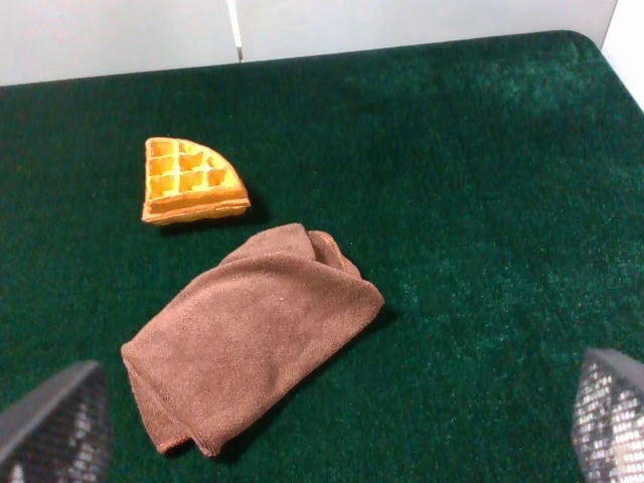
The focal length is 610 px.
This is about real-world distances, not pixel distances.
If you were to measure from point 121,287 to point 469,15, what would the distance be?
18.19 inches

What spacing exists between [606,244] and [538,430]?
0.569 feet

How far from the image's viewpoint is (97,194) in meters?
0.538

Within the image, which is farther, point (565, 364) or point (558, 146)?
point (558, 146)

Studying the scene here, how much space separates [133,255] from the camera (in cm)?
49.2

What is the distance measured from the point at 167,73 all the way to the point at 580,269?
0.450 m

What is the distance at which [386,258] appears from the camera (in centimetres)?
48.1

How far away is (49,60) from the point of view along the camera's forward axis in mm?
651

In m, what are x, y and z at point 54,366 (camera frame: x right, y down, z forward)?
(-0.186, 0.086, 0.428)

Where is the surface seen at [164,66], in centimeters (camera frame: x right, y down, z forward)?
(-17.3, -19.0, 67.0)

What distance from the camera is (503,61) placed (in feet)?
2.121

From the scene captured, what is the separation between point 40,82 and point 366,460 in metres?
0.527

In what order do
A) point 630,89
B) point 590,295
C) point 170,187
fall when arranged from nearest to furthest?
point 590,295 → point 170,187 → point 630,89

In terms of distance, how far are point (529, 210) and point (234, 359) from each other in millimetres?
274

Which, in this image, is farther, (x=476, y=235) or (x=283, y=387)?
(x=476, y=235)

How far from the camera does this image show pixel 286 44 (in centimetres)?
66.8

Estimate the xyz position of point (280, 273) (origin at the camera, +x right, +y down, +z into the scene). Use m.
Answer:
(-0.030, 0.021, 0.417)

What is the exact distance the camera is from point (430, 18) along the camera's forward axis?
26.14 inches

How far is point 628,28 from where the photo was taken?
0.651 metres

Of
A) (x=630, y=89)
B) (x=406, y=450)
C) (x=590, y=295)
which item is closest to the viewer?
(x=406, y=450)

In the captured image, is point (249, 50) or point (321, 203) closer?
point (321, 203)

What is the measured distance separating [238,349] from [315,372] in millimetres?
57

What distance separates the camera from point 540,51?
656mm
